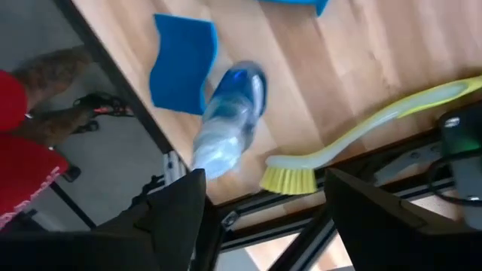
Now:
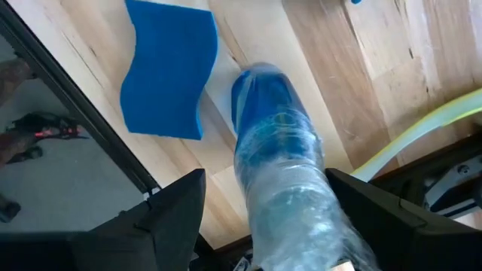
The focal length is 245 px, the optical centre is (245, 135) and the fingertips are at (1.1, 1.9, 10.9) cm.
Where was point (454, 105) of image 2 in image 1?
[408, 99]
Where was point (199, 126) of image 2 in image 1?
[201, 104]
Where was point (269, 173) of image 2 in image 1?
[207, 125]
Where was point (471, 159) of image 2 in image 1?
[422, 147]
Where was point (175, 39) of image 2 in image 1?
[186, 42]
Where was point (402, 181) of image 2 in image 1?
[364, 162]
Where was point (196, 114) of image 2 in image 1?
[200, 95]
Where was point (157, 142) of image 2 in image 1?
[175, 116]
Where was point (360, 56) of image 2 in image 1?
[328, 56]
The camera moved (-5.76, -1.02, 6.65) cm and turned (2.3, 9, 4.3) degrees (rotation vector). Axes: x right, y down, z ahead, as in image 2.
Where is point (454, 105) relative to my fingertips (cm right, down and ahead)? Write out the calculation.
Match in image 1: (408, 99)
Lens distortion: small
Corrected for the turn = (408, 99) rotated by (-2.3, -9, -4.3) degrees = (354, 102)
Shift in x = 354 − 454 = -100 px
Pixels from centre = 354 − 245 = 109 px
Depth = (focal length × move right − pixels from centre × move ahead) ÷ shift = (245 × (-5.76) − 109 × 6.65) ÷ (-100) = (-1411.2 − 724.85) ÷ (-100) = -2136.05 ÷ (-100) = 21.4 cm
Right of the camera ≈ 18.5 cm
Down from the camera ≈ -2.7 cm
From the fingertips = (right, down, depth) − fingertips = (18.5, -2.7, 21.4) − (1.1, 1.9, 10.9) = (17.4, -4.6, 10.5) cm
Would closing now pinch that exact spot? no
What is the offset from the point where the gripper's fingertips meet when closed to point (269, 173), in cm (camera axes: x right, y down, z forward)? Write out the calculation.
Match in image 1: (207, 125)
Lens distortion: small
Corrected for the turn = (207, 125) rotated by (-2.3, -9, -4.3) degrees = (166, 139)
Shift in x = 166 − 269 = -103 px
Pixels from centre = 166 − 245 = -79 px
Depth = (focal length × move right − pixels from centre × move ahead) ÷ shift = (245 × (-5.76) − (-79) × 6.65) ÷ (-103) = (-1411.2 − (-525.35)) ÷ (-103) = -885.85 ÷ (-103) = 8.6 cm
Right of the camera = (x − centre x) × depth ÷ focal length = (269 − 245) × 8.6 ÷ 245 = 0.8 cm
Down from the camera = (y − centre y) × depth ÷ focal length = (173 − 135) × 8.6 ÷ 245 = 1.3 cm
From the fingertips = (right, down, depth) − fingertips = (0.8, 1.3, 8.6) − (1.1, 1.9, 10.9) = (-0.3, -0.6, -2.3) cm
Would closing now pinch that exact spot? maybe
